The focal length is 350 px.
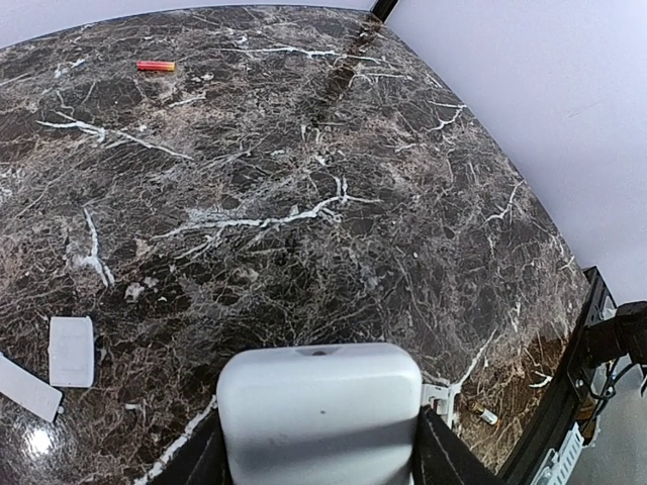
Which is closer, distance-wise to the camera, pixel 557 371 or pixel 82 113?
pixel 82 113

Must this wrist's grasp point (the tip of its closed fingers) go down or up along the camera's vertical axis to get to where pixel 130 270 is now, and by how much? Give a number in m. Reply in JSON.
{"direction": "up", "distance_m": 0.034}

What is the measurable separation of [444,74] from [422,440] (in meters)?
0.747

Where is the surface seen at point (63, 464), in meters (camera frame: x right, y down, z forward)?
(-0.166, 0.145, 0.154)

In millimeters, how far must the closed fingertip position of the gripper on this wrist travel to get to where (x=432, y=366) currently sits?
236

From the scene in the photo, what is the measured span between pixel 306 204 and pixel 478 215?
0.247m

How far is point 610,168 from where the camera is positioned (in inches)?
17.91

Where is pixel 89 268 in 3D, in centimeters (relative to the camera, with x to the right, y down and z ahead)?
(-16.8, 1.8, 22.1)

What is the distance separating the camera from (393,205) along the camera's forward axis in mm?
367

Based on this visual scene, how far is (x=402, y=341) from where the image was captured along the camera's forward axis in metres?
0.295

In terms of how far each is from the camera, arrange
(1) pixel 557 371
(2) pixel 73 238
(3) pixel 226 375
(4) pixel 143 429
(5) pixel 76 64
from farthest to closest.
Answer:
(1) pixel 557 371, (5) pixel 76 64, (2) pixel 73 238, (4) pixel 143 429, (3) pixel 226 375

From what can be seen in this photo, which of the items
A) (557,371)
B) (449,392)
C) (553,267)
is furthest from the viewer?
(553,267)

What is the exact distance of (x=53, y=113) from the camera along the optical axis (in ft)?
0.843

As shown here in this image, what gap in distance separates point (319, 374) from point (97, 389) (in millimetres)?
198

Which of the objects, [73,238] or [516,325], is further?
[516,325]

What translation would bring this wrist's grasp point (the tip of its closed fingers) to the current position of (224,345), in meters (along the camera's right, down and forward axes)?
(-0.067, 0.019, 0.145)

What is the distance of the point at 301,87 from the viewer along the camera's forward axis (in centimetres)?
40.3

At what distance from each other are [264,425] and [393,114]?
0.455 m

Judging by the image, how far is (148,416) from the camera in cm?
19.4

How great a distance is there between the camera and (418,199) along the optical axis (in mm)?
387

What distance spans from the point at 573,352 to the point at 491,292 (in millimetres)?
188

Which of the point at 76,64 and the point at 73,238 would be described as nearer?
the point at 73,238

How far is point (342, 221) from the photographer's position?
1.079 ft

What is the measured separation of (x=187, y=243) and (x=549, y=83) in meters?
0.648

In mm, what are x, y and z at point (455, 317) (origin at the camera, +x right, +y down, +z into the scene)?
(144, 76, 332)

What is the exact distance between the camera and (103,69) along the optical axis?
30.3cm

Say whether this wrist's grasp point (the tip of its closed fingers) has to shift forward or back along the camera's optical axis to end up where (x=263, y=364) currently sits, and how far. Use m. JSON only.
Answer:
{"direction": "back", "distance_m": 0.017}
